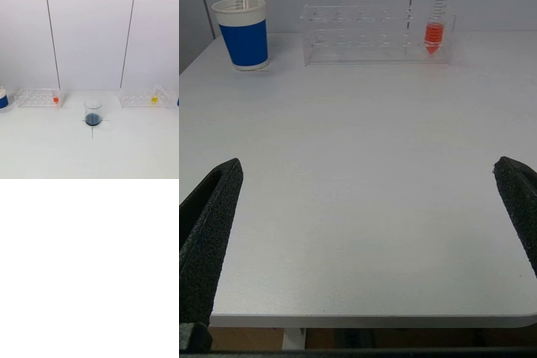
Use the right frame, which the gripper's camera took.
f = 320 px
Query: How far is the red tube at [435, 33] beyond point [534, 136] as seen from the camera? A rough figure will do. Tell me briefly.
Result: Looks like 13 cm.
Query: What's the range from the camera to point [229, 192]? A rough figure will do. Tell me briefly.
Result: 11 cm or so.
Query: Need to know the nearer one: point [289, 127] or point [256, 54]. Tell me briefly.
Result: It's point [289, 127].
